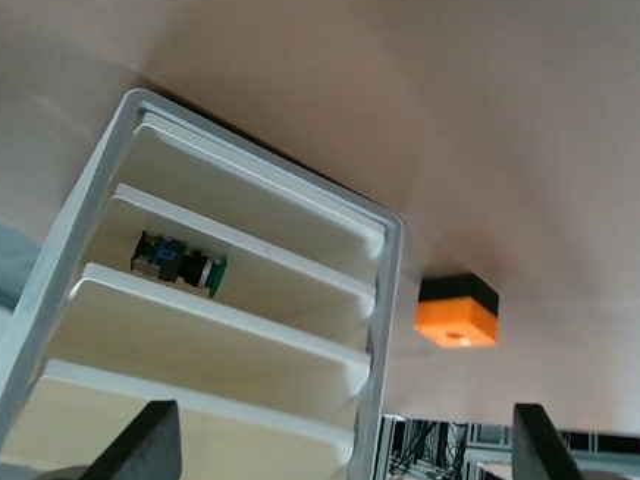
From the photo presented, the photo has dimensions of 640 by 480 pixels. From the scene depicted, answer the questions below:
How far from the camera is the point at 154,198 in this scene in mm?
450

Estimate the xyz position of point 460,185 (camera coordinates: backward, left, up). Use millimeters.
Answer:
(-506, -127, 49)

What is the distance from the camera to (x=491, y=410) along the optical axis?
4.213 ft

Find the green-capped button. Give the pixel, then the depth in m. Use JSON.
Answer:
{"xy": [179, 262], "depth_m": 0.512}

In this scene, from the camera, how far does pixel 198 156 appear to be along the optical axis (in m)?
0.49

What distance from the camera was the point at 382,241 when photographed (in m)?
0.57

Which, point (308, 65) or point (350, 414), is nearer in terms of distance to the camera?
point (308, 65)

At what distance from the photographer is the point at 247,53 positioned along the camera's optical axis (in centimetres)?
41.5

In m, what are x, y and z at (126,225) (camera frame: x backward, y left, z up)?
(-0.481, 0.156, 0.012)

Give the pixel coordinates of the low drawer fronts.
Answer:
[203, 331]

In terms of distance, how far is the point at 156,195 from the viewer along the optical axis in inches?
18.79

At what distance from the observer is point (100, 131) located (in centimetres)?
55.5

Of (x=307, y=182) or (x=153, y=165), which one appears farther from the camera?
(x=307, y=182)

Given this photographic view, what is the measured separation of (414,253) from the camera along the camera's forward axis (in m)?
0.65

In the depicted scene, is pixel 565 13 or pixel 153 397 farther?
pixel 153 397

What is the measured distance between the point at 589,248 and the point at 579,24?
0.29m

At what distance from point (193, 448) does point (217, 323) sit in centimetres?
9.2

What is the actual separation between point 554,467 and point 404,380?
3.614 ft
